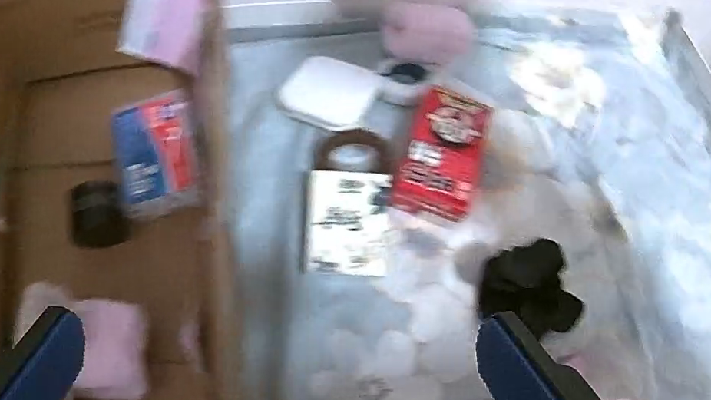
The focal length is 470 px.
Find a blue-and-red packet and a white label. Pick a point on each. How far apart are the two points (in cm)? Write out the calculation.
Blue-and-red packet: at (159, 153), depth ≈ 29.9 cm
White label: at (347, 200), depth ≈ 30.4 cm
Gap in the image plane ≈ 12.6 cm
Depth gap = 30.4 − 29.9 = 0.5 cm
Distance = √(gap in the image plane² + depth gap²) = √(12.6² + 0.5²) = 12.6 cm
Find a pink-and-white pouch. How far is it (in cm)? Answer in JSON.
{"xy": [164, 17], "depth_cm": 30.4}
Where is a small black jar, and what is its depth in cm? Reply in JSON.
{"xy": [100, 213], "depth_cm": 28.8}
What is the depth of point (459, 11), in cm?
34.1
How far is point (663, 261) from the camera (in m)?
0.294
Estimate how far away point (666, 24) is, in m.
0.373
